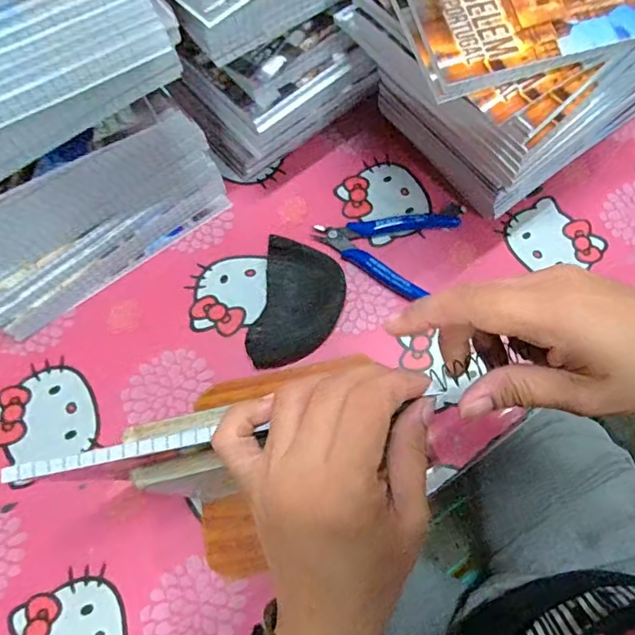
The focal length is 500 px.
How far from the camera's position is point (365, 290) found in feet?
1.38

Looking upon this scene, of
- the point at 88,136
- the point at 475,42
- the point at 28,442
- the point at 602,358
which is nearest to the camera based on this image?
the point at 602,358

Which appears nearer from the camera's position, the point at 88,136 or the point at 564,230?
the point at 88,136

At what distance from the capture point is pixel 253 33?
0.34 m

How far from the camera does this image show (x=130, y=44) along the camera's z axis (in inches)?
11.79

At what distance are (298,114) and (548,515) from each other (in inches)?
16.08

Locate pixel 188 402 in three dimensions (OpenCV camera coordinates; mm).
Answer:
(-93, 65, 404)

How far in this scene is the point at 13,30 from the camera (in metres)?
0.27

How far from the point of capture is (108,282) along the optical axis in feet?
1.47

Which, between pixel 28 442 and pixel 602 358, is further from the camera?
pixel 28 442

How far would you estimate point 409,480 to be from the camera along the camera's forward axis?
0.710ft

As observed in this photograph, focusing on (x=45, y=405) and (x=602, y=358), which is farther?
(x=45, y=405)

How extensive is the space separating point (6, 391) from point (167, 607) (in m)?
0.20

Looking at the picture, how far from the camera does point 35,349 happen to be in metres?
0.43

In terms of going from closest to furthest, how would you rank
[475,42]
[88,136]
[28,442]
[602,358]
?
[602,358], [475,42], [88,136], [28,442]

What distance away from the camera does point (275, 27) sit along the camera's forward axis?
1.146ft

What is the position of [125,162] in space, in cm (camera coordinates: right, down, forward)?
(-12.9, -10.9, 38.2)

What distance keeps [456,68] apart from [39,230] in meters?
0.30

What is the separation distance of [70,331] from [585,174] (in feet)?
1.52

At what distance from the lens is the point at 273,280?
1.359 feet

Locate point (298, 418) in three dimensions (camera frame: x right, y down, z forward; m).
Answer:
(-0.005, 0.042, 0.213)

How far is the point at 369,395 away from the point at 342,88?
11.79 inches

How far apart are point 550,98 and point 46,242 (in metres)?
0.35
